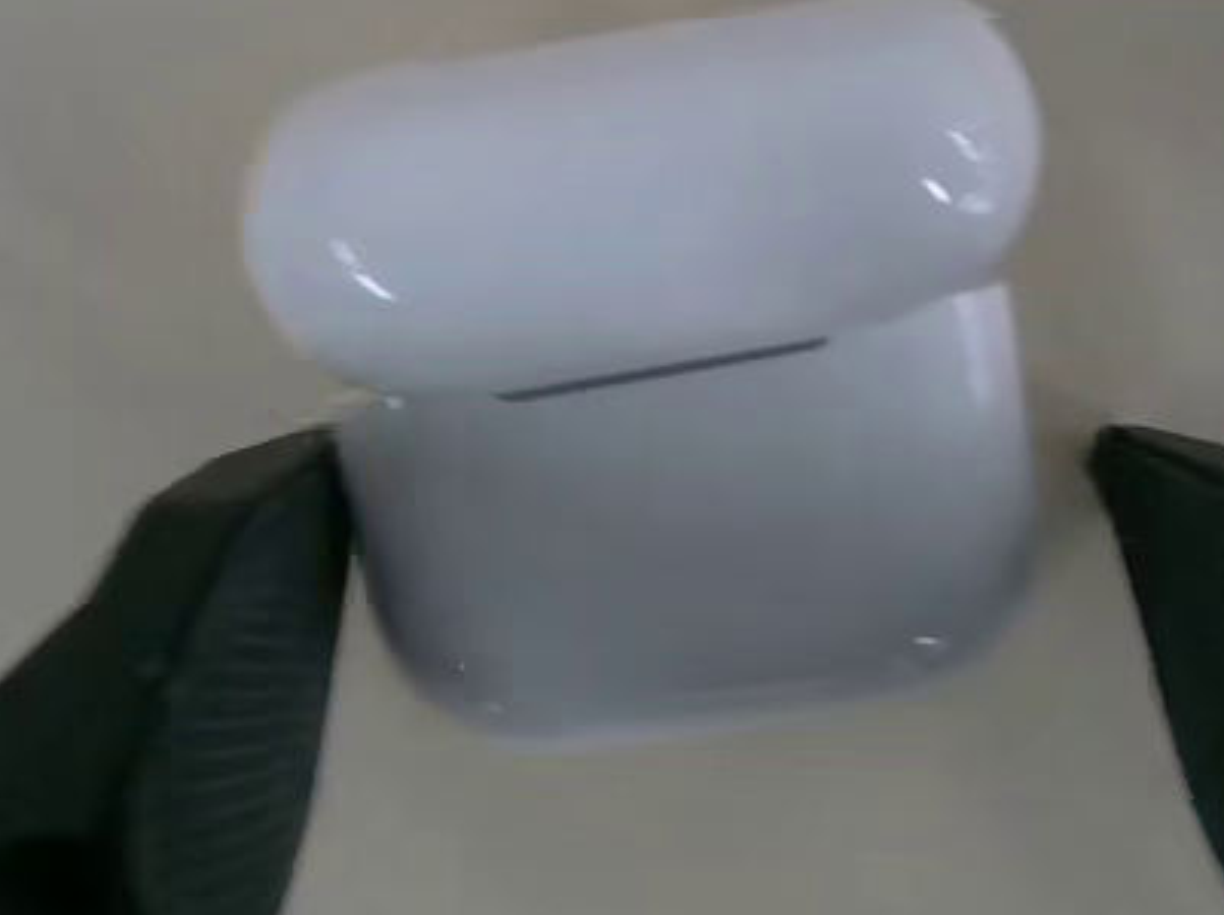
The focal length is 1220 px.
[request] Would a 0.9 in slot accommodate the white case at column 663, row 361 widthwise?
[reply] nope
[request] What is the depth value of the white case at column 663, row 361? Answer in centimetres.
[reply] 7.8
